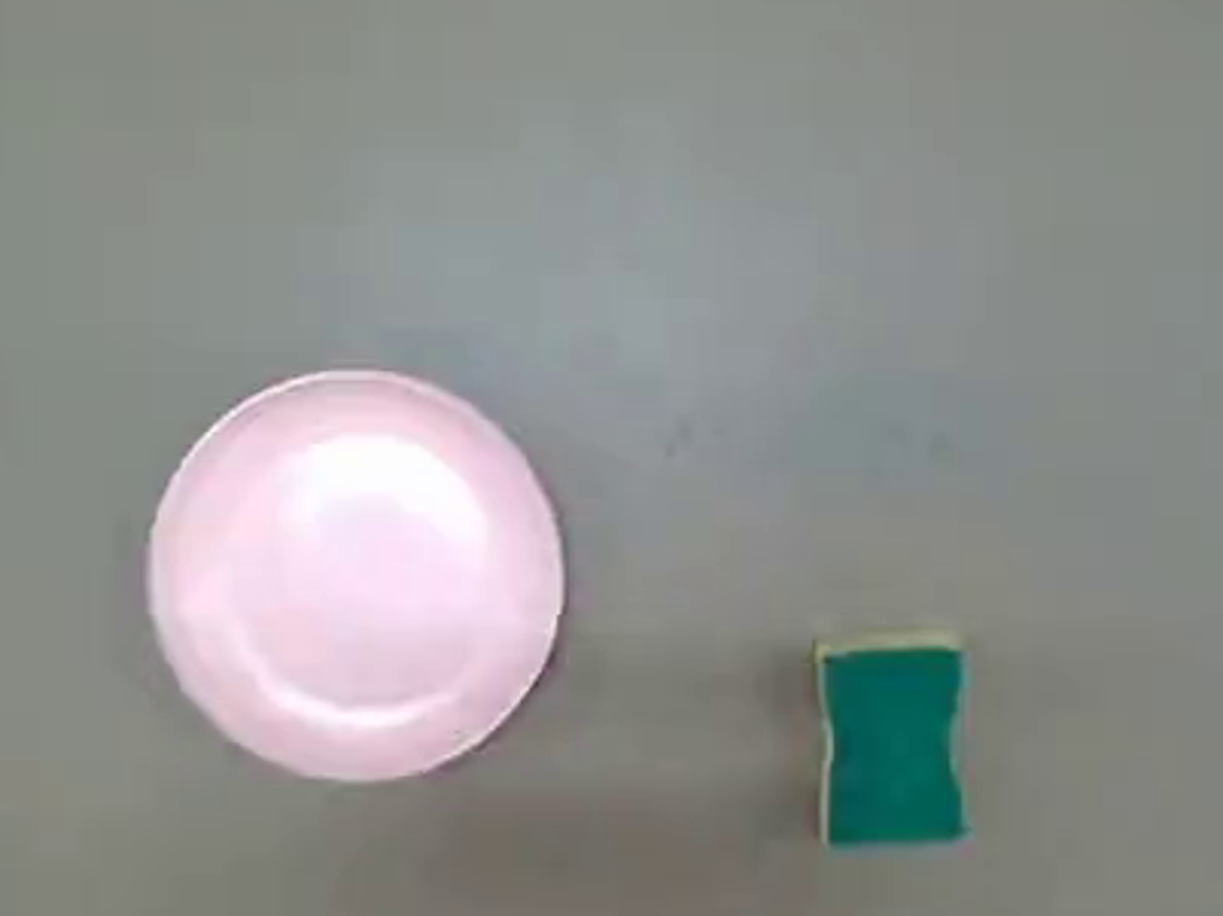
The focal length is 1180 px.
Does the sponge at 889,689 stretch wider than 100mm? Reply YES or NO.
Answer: NO
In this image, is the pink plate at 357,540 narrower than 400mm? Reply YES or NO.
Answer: YES
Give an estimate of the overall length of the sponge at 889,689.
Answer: about 102mm
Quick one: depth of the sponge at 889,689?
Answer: about 571mm
